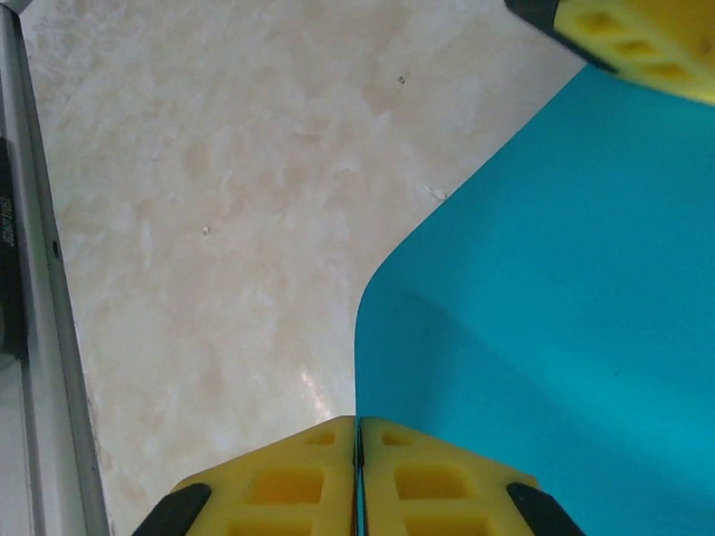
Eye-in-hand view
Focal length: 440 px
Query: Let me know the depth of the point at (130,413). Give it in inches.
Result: 7.3 in
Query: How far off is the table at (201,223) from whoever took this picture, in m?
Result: 0.202 m
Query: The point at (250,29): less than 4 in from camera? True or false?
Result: False
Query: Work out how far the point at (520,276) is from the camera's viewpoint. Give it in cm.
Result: 12.7 cm
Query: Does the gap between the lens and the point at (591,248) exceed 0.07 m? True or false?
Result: True
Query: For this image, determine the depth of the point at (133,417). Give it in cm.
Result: 18.4 cm
